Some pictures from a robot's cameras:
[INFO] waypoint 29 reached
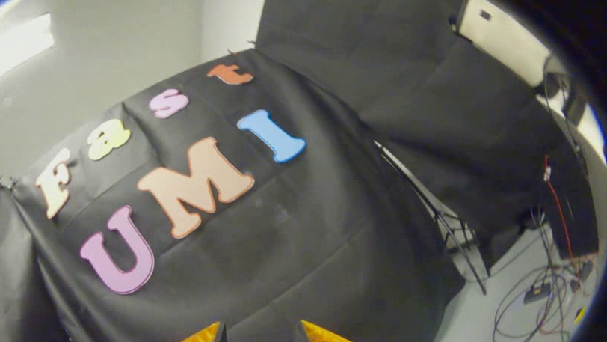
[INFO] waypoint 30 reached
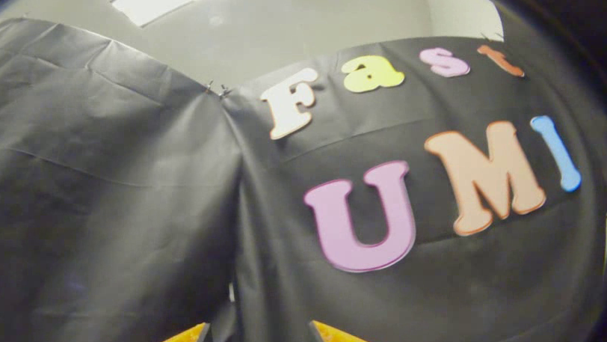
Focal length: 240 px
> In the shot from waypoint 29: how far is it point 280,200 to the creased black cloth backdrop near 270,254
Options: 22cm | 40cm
22cm
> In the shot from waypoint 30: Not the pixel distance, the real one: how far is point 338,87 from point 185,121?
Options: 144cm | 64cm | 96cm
64cm
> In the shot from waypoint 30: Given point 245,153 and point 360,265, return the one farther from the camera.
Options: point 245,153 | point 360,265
point 245,153
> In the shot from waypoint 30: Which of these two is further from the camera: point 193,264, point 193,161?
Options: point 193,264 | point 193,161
point 193,161
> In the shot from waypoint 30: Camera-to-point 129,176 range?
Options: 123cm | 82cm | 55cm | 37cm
55cm
